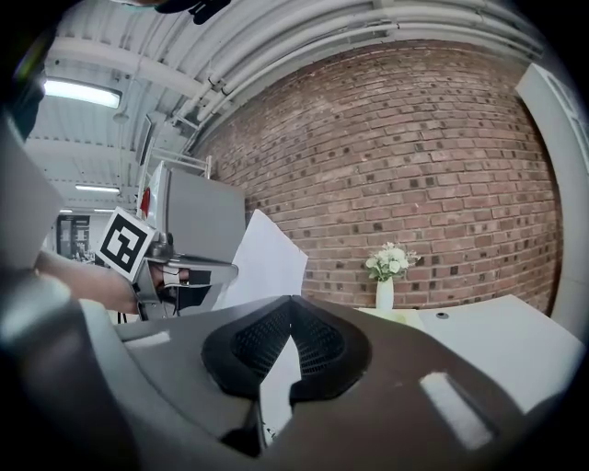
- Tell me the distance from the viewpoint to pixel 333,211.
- About 0.683 meters from the camera.
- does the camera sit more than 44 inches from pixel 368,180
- no
